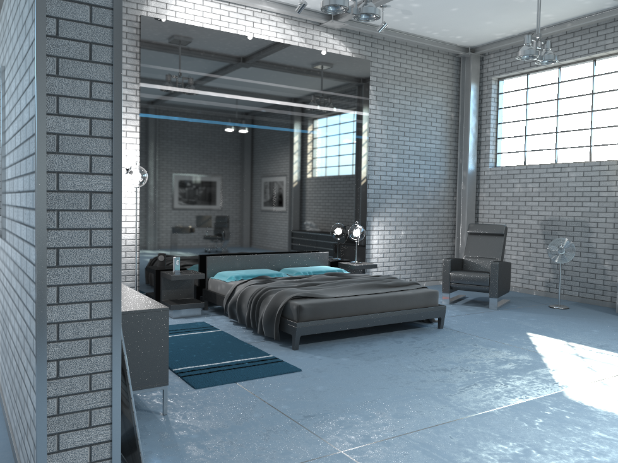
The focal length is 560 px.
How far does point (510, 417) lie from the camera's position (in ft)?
11.8

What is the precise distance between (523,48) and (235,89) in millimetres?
3545

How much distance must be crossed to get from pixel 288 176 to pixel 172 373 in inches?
152

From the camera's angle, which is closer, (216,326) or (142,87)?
(216,326)

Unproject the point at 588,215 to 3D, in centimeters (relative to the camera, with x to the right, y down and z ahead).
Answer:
(395, -23, 789)

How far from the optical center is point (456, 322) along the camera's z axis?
6.51m

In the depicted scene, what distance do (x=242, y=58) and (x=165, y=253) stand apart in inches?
106

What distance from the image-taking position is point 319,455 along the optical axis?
9.82 feet

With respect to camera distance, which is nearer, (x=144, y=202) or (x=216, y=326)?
(x=216, y=326)

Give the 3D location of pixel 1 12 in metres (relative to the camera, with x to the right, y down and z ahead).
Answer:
(-1.89, -1.34, 3.44)

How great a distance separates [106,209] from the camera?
222 cm

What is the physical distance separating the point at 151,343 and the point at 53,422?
1.28 meters

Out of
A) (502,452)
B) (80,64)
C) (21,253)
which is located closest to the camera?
(80,64)

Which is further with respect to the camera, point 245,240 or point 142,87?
point 245,240

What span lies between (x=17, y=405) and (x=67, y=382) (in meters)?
0.84

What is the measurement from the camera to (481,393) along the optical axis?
4037mm

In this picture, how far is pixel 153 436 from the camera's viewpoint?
3.20m

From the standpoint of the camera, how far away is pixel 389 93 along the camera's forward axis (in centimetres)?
875

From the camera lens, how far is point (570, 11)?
749 cm

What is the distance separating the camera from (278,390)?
403 cm

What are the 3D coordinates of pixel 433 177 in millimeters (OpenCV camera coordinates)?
(2093, -904, 9359)

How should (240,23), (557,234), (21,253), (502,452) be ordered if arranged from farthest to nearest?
1. (557,234)
2. (240,23)
3. (502,452)
4. (21,253)

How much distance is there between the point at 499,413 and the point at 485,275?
3.93 meters
